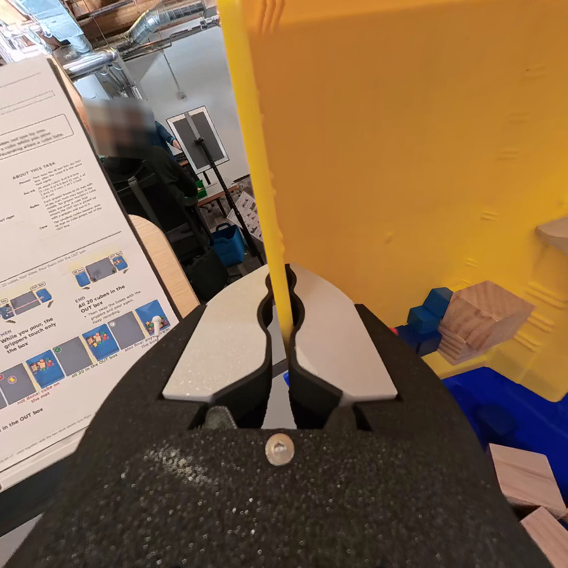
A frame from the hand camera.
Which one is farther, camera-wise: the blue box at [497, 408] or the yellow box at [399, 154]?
the blue box
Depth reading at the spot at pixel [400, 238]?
190 mm
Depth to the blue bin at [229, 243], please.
2256 mm
